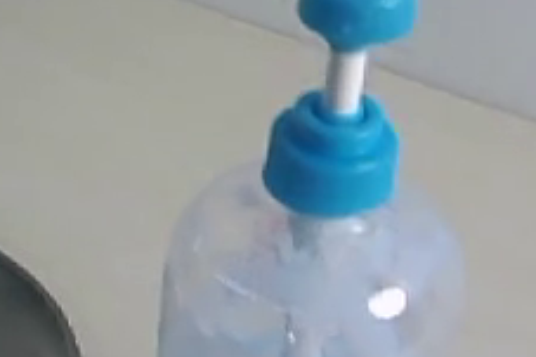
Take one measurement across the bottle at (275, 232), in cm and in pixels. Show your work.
Physical size: about 8.0 cm
Endpoints: (178, 228), (456, 241)
Apparent size = sqrt((456 - 178)^2 + (241 - 228)^2) = 278 px
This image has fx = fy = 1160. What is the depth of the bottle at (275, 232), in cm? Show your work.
Depth = focal length * physical size / apparent size = 1160 * 8.0 / 278 = 33.4 cm
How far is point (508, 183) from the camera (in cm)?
66.8
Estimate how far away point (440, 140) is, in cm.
69.6
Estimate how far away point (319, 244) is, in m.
0.308
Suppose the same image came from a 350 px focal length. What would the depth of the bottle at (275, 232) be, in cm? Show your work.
Depth = focal length * physical size / apparent size = 350 * 8.0 / 278 = 10.1 cm
